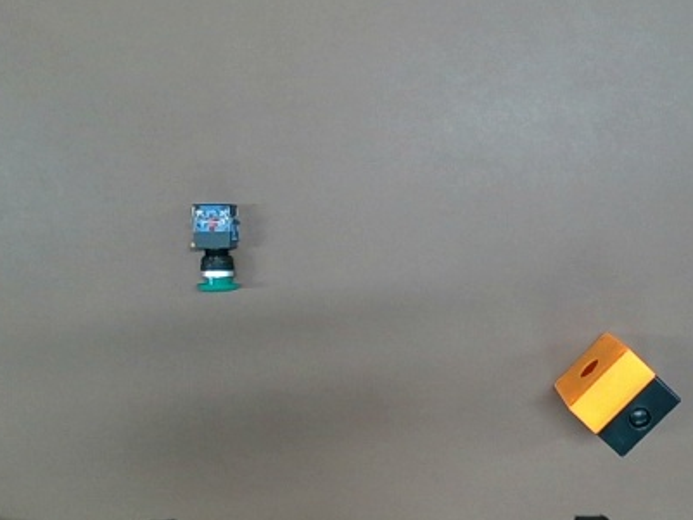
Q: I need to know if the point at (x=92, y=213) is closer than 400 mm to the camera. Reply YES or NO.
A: NO
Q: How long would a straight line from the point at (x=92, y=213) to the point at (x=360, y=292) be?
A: 259 mm
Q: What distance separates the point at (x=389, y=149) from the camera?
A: 609 mm
